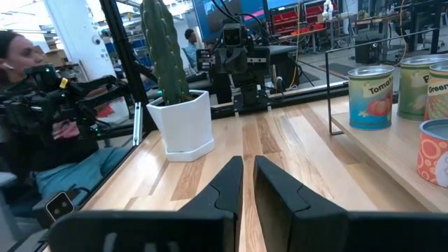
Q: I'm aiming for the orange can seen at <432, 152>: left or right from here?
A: right
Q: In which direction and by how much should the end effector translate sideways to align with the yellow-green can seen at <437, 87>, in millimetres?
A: About 283 mm right.
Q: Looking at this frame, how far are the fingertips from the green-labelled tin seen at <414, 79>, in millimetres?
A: Close to 415 mm.
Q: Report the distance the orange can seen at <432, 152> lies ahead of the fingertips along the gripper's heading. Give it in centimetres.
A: I'd say 12.5 cm.
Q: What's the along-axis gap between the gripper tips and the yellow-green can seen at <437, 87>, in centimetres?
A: 21.7 cm ahead.
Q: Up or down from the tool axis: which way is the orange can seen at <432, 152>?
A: It's down in the gripper's frame.
